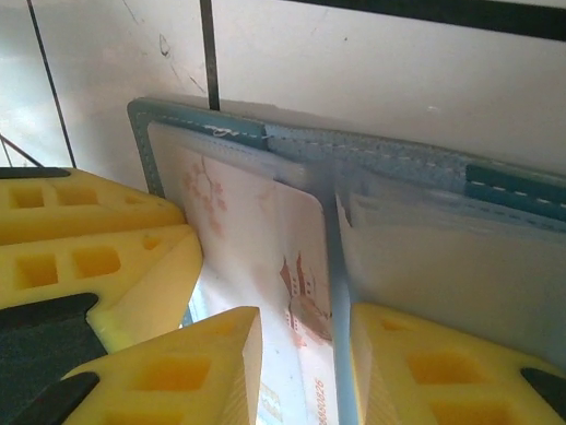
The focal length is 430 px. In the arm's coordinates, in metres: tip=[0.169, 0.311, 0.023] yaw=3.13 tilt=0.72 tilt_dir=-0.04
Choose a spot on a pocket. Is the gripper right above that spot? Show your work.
Pocket: at (266, 240)
Spot straight below the gripper: (317, 316)
Gap right in the picture ≈ -0.015 m
Gap up in the picture ≈ 0.013 m
Picture right, in the arm's axes = (cos(yaw), sin(yaw)) = (cos(3.13), sin(3.13)) = (-1.000, 0.012)
Picture up, in the arm's axes = (-sin(yaw), cos(yaw)) = (-0.012, -1.000)
Move = gap right × picture right + gap up × picture up = -0.015 × (-1.000, 0.012) + 0.013 × (-0.012, -1.000) = (0.015, -0.013) m
New position = tip + move = (0.169, 0.311) + (0.015, -0.013) = (0.184, 0.298) m
Distance to move = √(0.015² + (-0.013)²) = 0.01985 m
Lined up (within 0.02 m)? 0.01985 < 0.02, so yes
